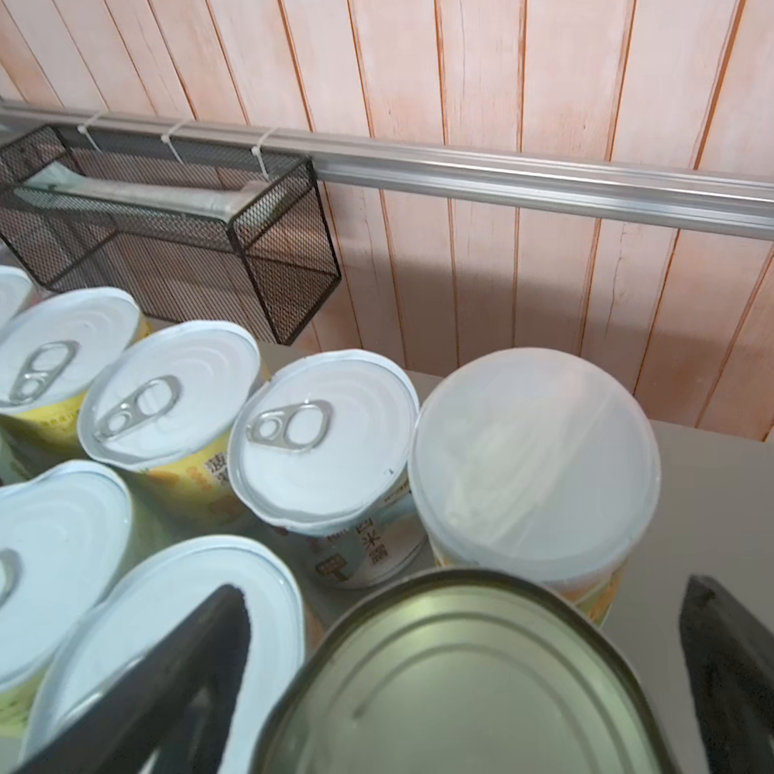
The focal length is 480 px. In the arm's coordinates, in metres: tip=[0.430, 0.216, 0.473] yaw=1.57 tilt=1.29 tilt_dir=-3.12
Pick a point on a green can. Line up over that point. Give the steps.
Green can: at (462, 674)
Where the gripper would land: (451, 615)
Error right in the image ≈ 0.002 m
Error up in the image ≈ -0.010 m
Image right, in the arm's axes = (cos(yaw), sin(yaw)) = (cos(1.57), sin(1.57)) = (0.001, 1.000)
Image up, in the arm's axes = (-sin(yaw), cos(yaw)) = (-1.000, 0.001)
Move = error right · image right + error up · image up = 0.002 · (0.001, 1.000) + (-0.010) · (-1.000, 0.001) = (0.010, 0.002) m
New position = tip + move = (0.430, 0.216) + (0.010, 0.002) = (0.440, 0.218) m
Distance to move = √(0.010² + 0.002²) = 0.010 m
Lined up already (within 0.02 m)? 0.010 < 0.02, so yes
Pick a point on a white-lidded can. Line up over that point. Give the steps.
White-lidded can: at (319, 447)
Where the gripper would land: (451, 615)
Error right in the image ≈ -0.055 m
Error up in the image ≈ 0.072 m
Image right, in the arm's axes = (cos(yaw), sin(yaw)) = (cos(1.57), sin(1.57)) = (0.001, 1.000)
Image up, in the arm's axes = (-sin(yaw), cos(yaw)) = (-1.000, 0.001)
Move = error right · image right + error up · image up = -0.055 · (0.001, 1.000) + 0.072 · (-1.000, 0.001) = (-0.072, -0.055) m
New position = tip + move = (0.430, 0.216) + (-0.072, -0.055) = (0.358, 0.161) m
Distance to move = √((-0.072)² + (-0.055)²) = 0.091 m
Lined up already (within 0.02 m)? 0.091 ≥ 0.02, so no
